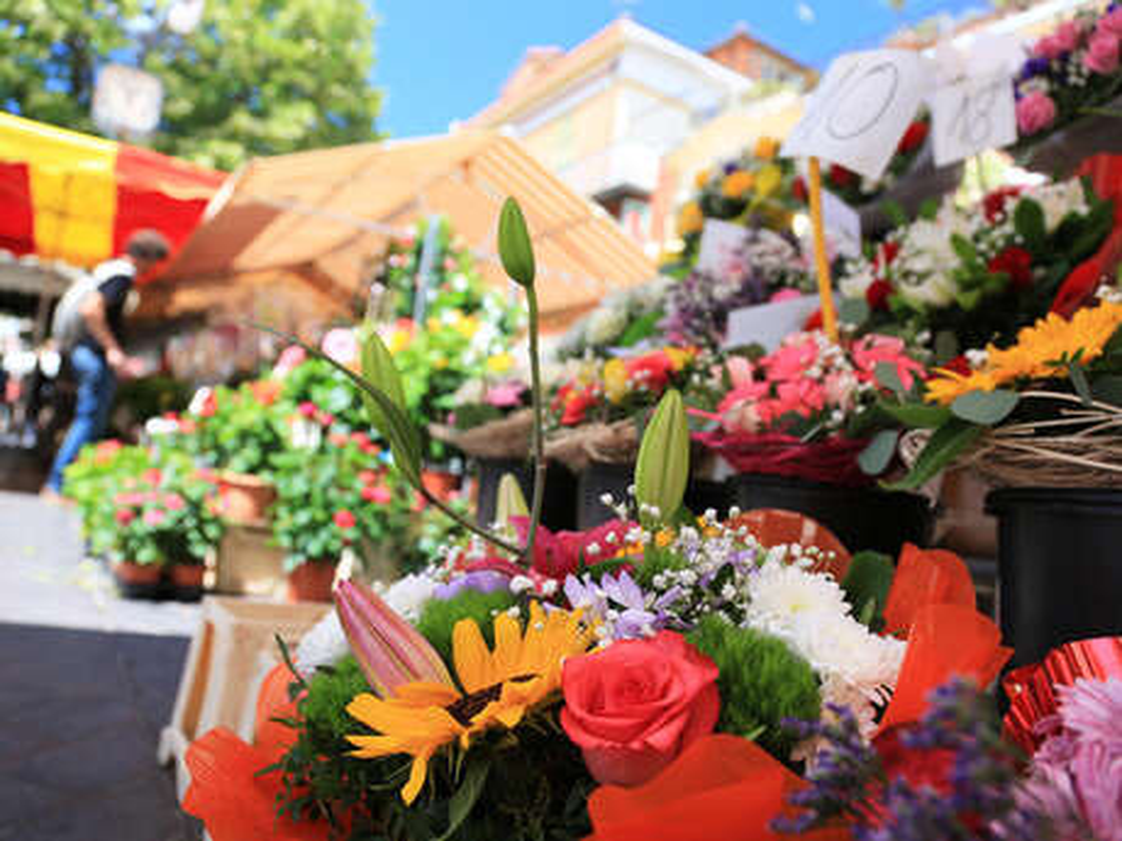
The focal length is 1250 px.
the white price tag at (862, 110) observed depth (millimeters)	1195
the black bucket at (842, 510) observed depth (millimeters)	1128
the bouquet of flowers at (976, 266) observed depth (millimeters)	1211
the spot at pixel (991, 115) observed depth (millimeters)	1345
the spot at pixel (237, 654) observed depth (millimeters)	1314
the spot at pixel (852, 427) observed depth (millimeters)	1074
